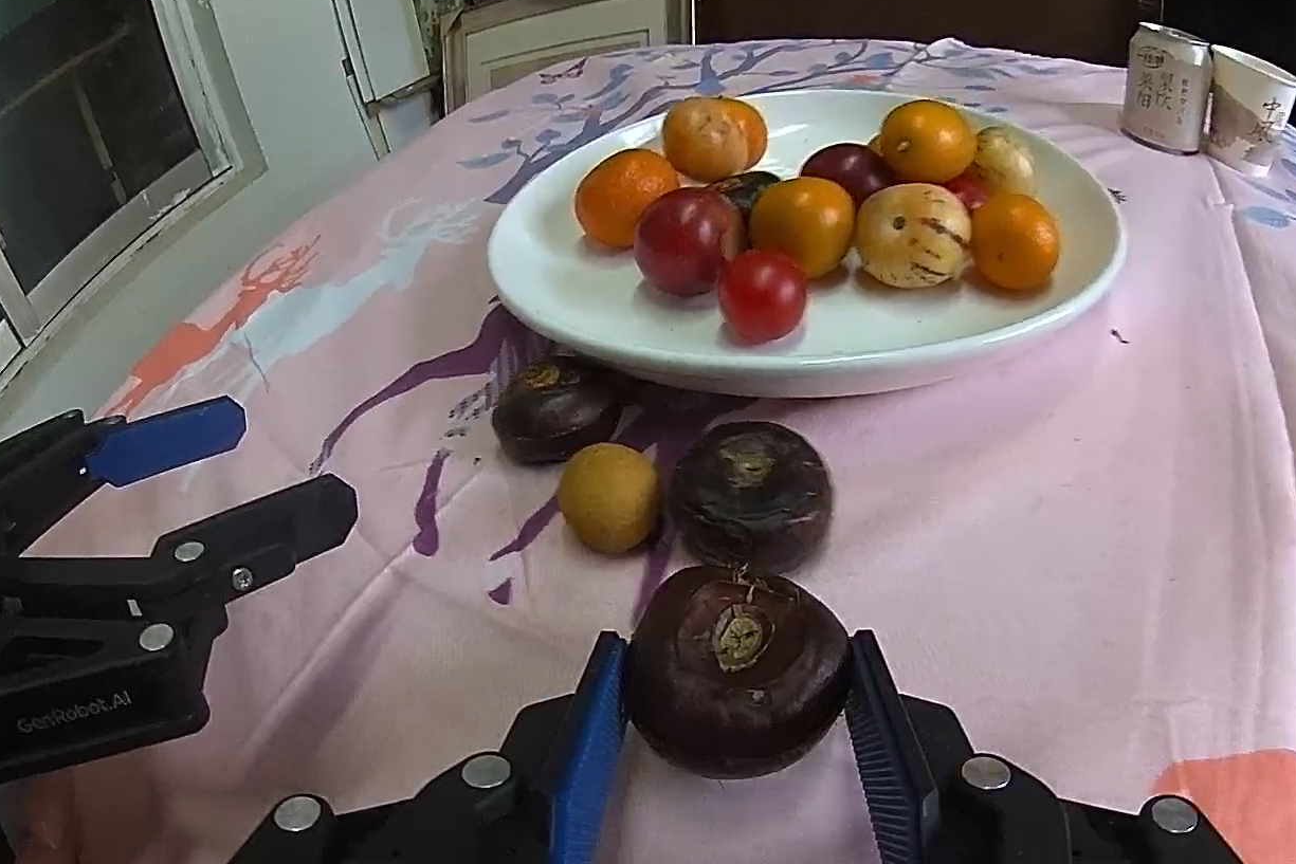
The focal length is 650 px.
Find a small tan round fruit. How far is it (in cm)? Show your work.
Position in the image: (609, 497)
Opposite edges: (594, 553), (625, 446)
Size in pixels = √((625 − 594)² + (553 − 446)²) = 111 px
True size ≈ 2.9 cm
Depth = focal length × true size / size in pixels = 650 × 2.9 / 111 = 17.0 cm
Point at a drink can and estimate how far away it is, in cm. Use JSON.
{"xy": [1167, 85], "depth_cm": 31.1}
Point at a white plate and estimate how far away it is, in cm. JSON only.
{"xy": [948, 357], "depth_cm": 15.9}
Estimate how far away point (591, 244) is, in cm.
27.3
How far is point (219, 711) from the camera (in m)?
0.143
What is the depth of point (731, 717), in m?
0.105
